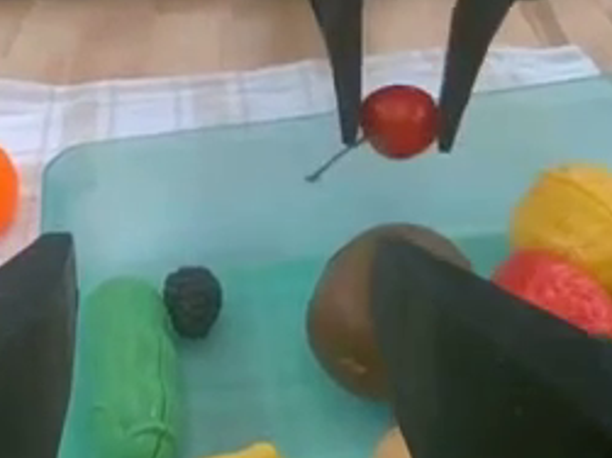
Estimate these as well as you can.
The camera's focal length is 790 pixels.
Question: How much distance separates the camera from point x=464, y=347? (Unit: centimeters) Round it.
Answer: about 9 centimeters

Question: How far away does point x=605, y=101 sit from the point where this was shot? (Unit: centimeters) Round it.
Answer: about 33 centimeters

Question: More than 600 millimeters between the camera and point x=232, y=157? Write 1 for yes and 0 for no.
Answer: 0

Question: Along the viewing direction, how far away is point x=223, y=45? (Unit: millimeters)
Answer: about 495 millimeters

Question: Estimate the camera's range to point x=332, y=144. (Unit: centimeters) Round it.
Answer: about 32 centimeters

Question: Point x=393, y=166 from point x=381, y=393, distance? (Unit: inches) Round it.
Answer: about 4 inches

